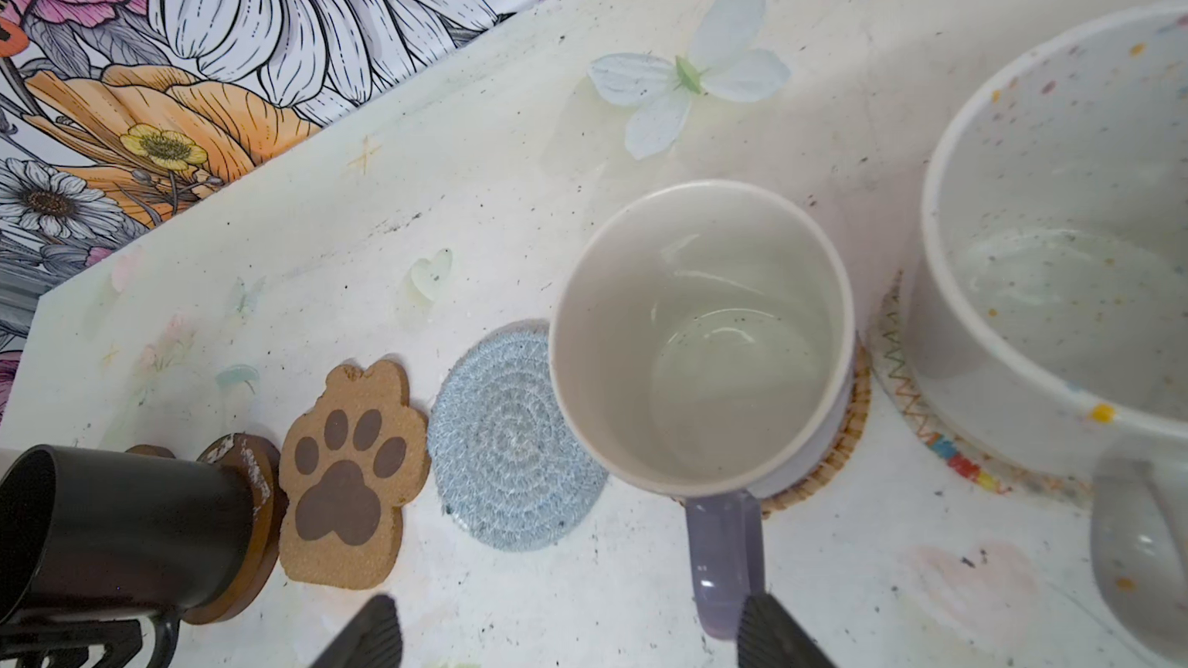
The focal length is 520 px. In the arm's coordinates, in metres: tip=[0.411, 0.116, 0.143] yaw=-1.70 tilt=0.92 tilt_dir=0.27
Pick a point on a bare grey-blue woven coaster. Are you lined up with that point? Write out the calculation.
Bare grey-blue woven coaster: at (511, 436)
Going straight down, the gripper lands at: (725, 571)
Error right in the picture ≈ -0.099 m
Error up in the picture ≈ 0.055 m
Picture right, in the arm's axes = (cos(yaw), sin(yaw)) = (cos(-1.70), sin(-1.70)) = (-0.129, -0.992)
Picture up, in the arm's axes = (-sin(yaw), cos(yaw)) = (0.992, -0.129)
Move = error right × picture right + error up × picture up = -0.099 × (-0.129, -0.992) + 0.055 × (0.992, -0.129) = (0.067, 0.091) m
Target = tip + move = (0.411, 0.116) + (0.067, 0.091) = (0.478, 0.207) m
Distance to move = √(0.067² + 0.091²) = 0.113 m
Lined up (within 0.02 m)? 0.113 ≥ 0.02, so no
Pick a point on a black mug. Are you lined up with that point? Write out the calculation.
Black mug: at (106, 525)
Going straight down, the gripper lands at: (725, 571)
Error right in the picture ≈ -0.276 m
Error up in the picture ≈ 0.014 m
Picture right, in the arm's axes = (cos(yaw), sin(yaw)) = (cos(-1.70), sin(-1.70)) = (-0.129, -0.992)
Picture up, in the arm's axes = (-sin(yaw), cos(yaw)) = (0.992, -0.129)
Move = error right × picture right + error up × picture up = -0.276 × (-0.129, -0.992) + 0.014 × (0.992, -0.129) = (0.049, 0.272) m
Target = tip + move = (0.411, 0.116) + (0.049, 0.272) = (0.460, 0.388) m
Distance to move = √(0.049² + 0.272²) = 0.276 m
Lined up (within 0.02 m)? 0.276 ≥ 0.02, so no
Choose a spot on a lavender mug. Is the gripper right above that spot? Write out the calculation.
Lavender mug: at (700, 332)
Going straight down, the gripper lands at: (725, 571)
Error right in the picture ≈ 0.001 m
Error up in the picture ≈ 0.089 m
Picture right, in the arm's axes = (cos(yaw), sin(yaw)) = (cos(-1.70), sin(-1.70)) = (-0.129, -0.992)
Picture up, in the arm's axes = (-sin(yaw), cos(yaw)) = (0.992, -0.129)
Move = error right × picture right + error up × picture up = 0.001 × (-0.129, -0.992) + 0.089 × (0.992, -0.129) = (0.088, -0.012) m
Target = tip + move = (0.411, 0.116) + (0.088, -0.012) = (0.499, 0.104) m
Distance to move = √(0.088² + (-0.012)²) = 0.089 m
Lined up (within 0.02 m)? 0.089 ≥ 0.02, so no
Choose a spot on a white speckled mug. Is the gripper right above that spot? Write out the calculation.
White speckled mug: at (1125, 239)
Going straight down, the gripper lands at: (725, 571)
Error right in the picture ≈ 0.139 m
Error up in the picture ≈ 0.099 m
Picture right, in the arm's axes = (cos(yaw), sin(yaw)) = (cos(-1.70), sin(-1.70)) = (-0.129, -0.992)
Picture up, in the arm's axes = (-sin(yaw), cos(yaw)) = (0.992, -0.129)
Move = error right × picture right + error up × picture up = 0.139 × (-0.129, -0.992) + 0.099 × (0.992, -0.129) = (0.080, -0.151) m
Target = tip + move = (0.411, 0.116) + (0.080, -0.151) = (0.491, -0.035) m
Distance to move = √(0.080² + (-0.151)²) = 0.171 m
Lined up (within 0.02 m)? 0.171 ≥ 0.02, so no
